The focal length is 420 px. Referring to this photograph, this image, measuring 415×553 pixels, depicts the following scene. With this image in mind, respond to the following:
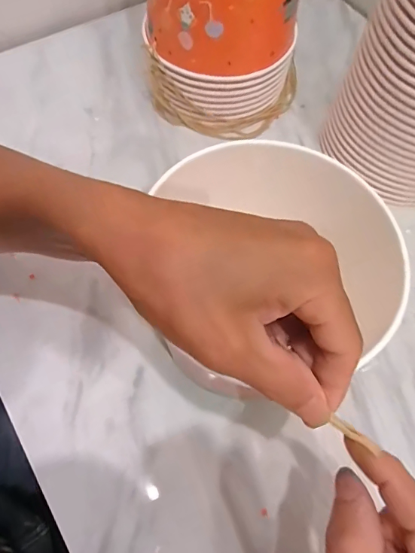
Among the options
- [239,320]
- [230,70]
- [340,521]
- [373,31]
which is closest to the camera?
[239,320]

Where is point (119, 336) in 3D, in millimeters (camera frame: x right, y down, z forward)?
(-77, 52, 356)

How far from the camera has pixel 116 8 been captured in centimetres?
55.0

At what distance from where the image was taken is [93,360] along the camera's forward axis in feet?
1.14

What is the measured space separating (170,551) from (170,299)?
0.23m

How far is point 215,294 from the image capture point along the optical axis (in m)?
0.17

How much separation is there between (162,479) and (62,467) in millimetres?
77

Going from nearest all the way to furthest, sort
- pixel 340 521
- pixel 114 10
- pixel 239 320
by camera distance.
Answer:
pixel 239 320 → pixel 340 521 → pixel 114 10

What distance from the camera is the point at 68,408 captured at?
1.079 ft

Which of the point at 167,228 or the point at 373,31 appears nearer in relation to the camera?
the point at 167,228

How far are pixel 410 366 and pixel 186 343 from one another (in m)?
0.28

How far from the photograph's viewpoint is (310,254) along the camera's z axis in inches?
6.84

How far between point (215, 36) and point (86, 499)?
0.41m

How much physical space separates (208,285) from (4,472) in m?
0.38

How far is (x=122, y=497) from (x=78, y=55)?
0.49 metres

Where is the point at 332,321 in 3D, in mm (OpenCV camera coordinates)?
(53, 19, 182)

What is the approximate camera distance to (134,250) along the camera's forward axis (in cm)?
17.6

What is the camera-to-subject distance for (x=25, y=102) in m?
0.48

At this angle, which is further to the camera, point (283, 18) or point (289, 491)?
point (283, 18)

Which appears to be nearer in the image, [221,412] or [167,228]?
[167,228]

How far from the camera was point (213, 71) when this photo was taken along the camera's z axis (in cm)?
41.9

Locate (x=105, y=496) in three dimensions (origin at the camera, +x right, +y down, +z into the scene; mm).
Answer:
(-77, 166, 309)

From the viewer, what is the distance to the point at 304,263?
0.17m
